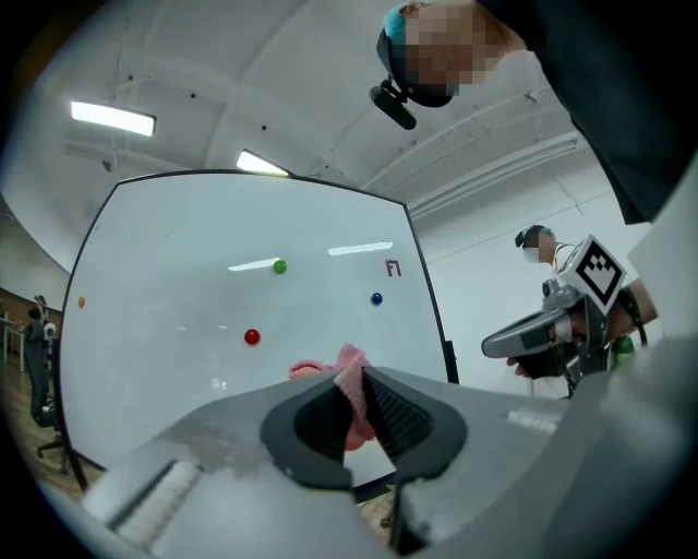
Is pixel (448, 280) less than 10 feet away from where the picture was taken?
yes

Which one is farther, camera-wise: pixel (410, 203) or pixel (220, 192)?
pixel (410, 203)

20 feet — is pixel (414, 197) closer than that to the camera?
yes

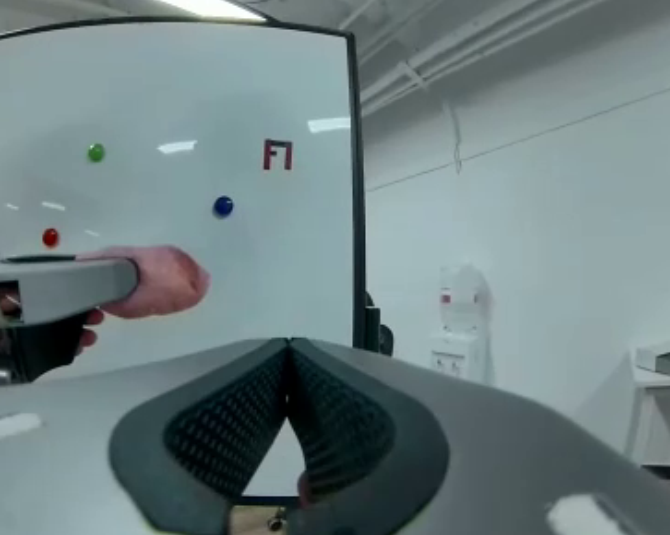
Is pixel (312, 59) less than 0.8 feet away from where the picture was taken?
no

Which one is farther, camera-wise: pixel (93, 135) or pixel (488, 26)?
pixel (488, 26)

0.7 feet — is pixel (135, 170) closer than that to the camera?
no

